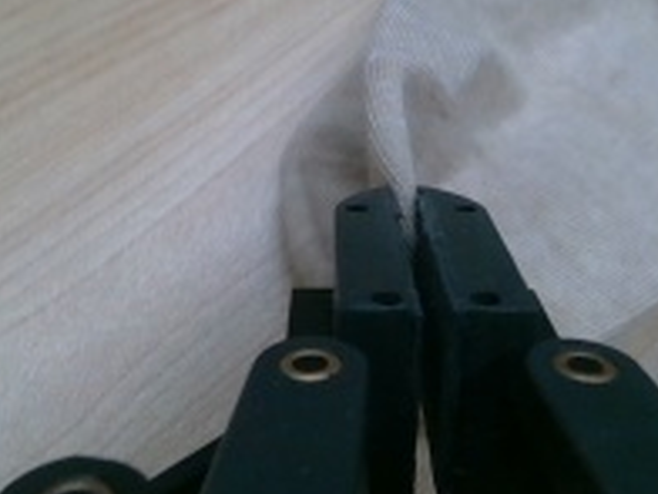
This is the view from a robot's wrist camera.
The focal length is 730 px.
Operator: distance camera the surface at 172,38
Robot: Roughly 16.7 centimetres
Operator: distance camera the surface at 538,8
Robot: Roughly 17.2 centimetres
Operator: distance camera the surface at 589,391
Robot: Roughly 6.8 centimetres
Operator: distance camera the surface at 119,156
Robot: Roughly 15.2 centimetres
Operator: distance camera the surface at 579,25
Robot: Roughly 17.4 centimetres
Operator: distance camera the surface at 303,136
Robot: Roughly 15.7 centimetres
